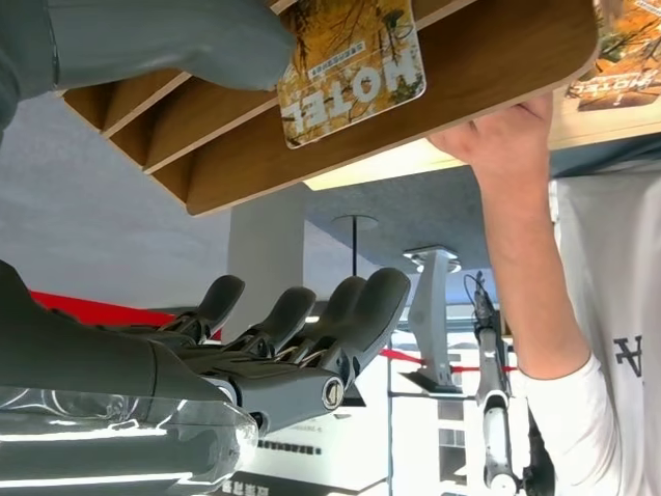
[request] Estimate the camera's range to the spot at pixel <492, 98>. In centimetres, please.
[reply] 14.1 centimetres
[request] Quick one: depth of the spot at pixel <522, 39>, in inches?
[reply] 5.4 inches
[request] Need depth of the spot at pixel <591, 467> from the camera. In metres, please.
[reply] 0.531 metres
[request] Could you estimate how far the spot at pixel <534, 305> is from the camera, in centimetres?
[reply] 46.9 centimetres
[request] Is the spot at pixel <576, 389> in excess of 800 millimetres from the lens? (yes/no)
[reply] no
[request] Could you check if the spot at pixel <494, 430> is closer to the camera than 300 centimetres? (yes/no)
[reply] yes
